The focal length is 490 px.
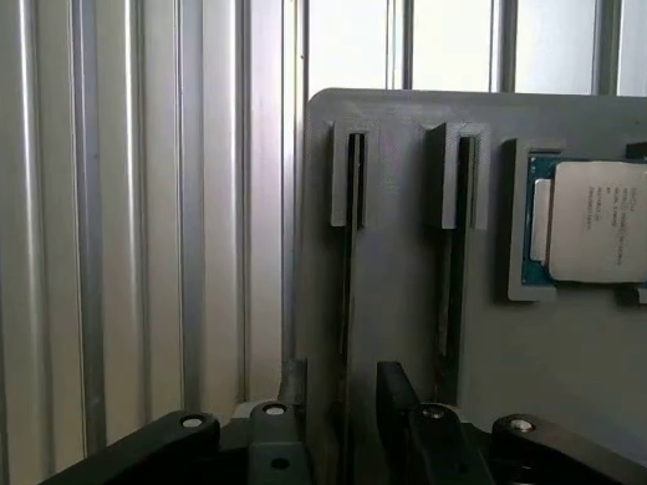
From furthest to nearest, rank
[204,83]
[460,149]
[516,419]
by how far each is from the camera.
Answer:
[204,83]
[460,149]
[516,419]

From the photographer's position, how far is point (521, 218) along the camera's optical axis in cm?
17.4

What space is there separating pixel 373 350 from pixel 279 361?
38 mm

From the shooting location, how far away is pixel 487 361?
7.45 inches

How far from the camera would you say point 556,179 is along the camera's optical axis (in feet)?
0.56

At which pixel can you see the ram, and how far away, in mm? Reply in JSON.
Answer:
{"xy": [349, 259], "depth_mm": 168}

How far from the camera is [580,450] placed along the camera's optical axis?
94 millimetres

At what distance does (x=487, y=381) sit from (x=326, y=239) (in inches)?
3.23

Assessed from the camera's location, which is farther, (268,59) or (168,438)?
(268,59)

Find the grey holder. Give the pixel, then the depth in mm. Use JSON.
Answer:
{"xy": [401, 309], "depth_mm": 186}

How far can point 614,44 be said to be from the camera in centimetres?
19.2

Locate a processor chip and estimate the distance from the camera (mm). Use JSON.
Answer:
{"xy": [602, 220], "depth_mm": 173}

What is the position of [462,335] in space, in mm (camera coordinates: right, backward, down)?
(48, -173, 32)

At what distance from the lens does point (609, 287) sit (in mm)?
189

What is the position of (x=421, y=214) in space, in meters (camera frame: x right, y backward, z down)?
(0.036, -0.184, -0.010)

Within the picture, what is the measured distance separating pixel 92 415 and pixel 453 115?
7.24 inches

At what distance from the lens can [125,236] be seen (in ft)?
0.62

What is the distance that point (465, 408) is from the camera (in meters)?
0.19

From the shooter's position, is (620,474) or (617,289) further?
(617,289)

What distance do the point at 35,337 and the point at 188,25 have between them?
0.14 metres
